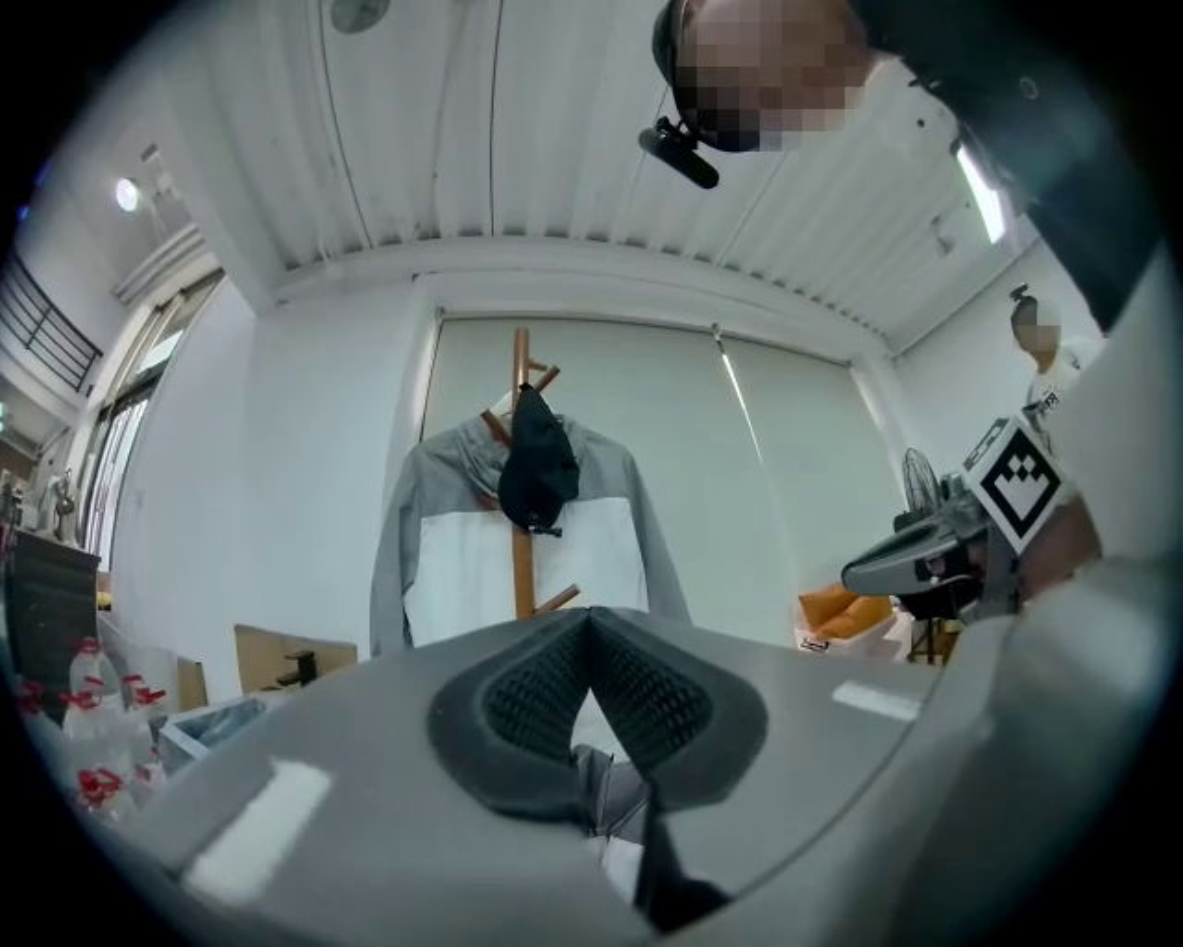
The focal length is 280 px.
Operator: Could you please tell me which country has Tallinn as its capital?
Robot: Estonia
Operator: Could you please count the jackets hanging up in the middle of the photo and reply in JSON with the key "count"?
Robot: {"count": 1}
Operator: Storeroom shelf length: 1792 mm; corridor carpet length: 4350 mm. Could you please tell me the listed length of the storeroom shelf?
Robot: 1792 mm
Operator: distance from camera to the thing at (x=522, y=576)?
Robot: 42.6 cm
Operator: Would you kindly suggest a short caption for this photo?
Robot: Gripper's view of a jacket on a wooden stand
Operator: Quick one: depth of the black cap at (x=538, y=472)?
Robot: 42.9 cm
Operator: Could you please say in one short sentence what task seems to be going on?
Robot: Someone seems to be using a hand-held gripper near a coat stand with clothing on it.
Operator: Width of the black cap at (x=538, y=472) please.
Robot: 11.8 cm
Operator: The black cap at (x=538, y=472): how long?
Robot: 18.9 cm
